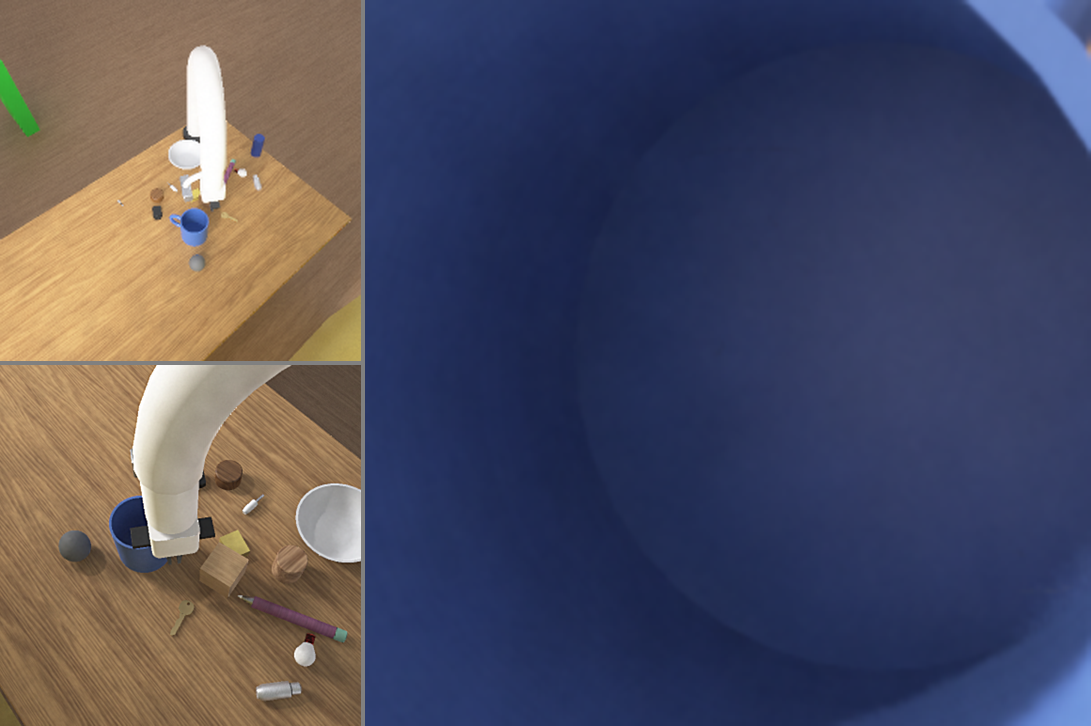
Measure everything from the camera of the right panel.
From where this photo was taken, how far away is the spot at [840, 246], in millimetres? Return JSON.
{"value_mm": 164}
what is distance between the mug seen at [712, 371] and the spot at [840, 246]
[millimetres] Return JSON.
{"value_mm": 20}
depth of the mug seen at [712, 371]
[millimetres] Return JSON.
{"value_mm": 170}
